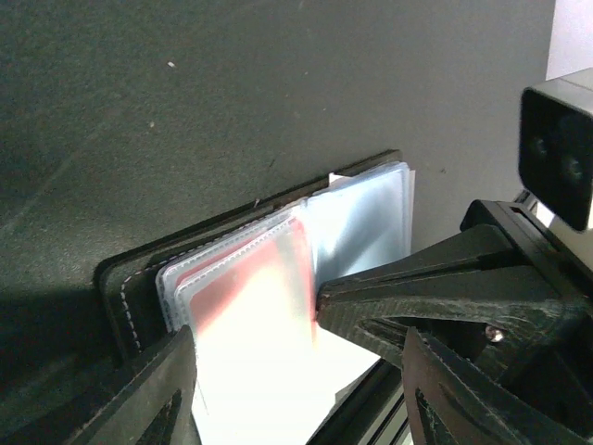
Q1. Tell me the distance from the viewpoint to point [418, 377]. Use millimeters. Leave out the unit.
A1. 83

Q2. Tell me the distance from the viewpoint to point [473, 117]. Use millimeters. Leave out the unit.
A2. 287

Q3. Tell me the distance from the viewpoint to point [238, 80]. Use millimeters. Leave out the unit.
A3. 109

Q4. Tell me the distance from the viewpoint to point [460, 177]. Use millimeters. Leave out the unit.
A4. 284

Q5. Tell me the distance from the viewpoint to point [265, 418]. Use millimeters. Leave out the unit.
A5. 129

